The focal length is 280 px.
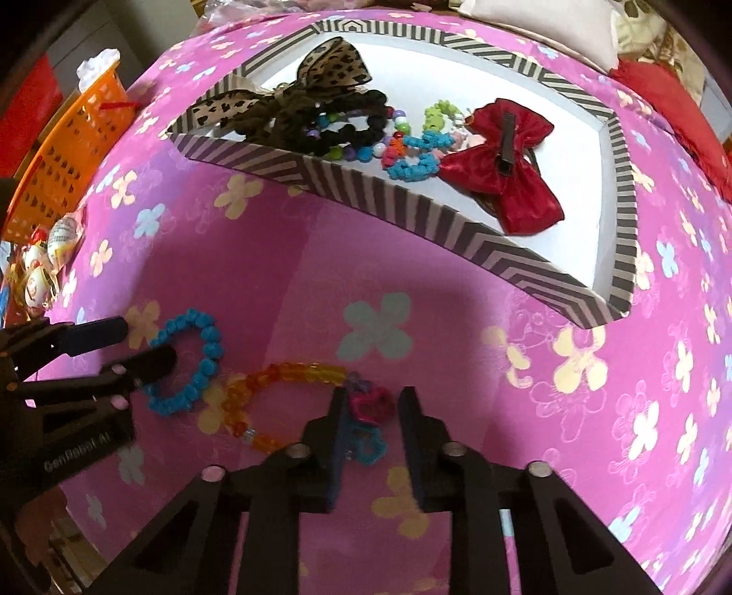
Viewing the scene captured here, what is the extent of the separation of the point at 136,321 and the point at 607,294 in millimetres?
296

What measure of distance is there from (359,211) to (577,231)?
139mm

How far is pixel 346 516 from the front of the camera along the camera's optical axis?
11.7 centimetres

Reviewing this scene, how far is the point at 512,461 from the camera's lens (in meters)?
0.12

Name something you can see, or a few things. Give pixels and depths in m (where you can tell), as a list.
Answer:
- red bow (508,165): 0.125 m
- leopard bow (320,73)
- blue bead bracelet (211,348)
- striped box (389,197): 0.120 m
- orange-yellow bead bracelet (274,375)
- black scrunchie (357,128)

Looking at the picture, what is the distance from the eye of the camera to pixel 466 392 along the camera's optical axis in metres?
0.13

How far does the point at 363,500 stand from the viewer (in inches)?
4.69

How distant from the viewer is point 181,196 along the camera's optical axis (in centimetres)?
16.9

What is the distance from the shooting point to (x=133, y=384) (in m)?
0.10

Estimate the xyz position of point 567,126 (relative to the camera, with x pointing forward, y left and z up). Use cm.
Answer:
(15.8, -18.0, 17.9)

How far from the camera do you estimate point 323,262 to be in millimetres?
146

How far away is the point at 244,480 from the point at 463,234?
125mm

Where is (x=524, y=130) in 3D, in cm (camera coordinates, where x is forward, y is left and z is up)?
(13.2, -10.3, 12.8)

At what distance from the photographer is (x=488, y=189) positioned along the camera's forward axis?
0.13m

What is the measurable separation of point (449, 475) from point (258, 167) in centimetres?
18.4

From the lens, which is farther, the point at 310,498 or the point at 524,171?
the point at 524,171

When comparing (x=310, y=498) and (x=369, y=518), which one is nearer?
(x=310, y=498)
